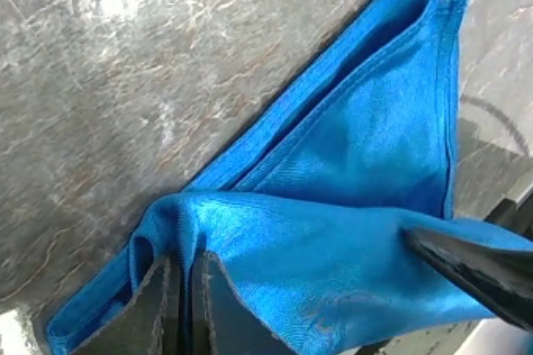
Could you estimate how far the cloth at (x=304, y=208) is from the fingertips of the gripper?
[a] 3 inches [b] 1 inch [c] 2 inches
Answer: c
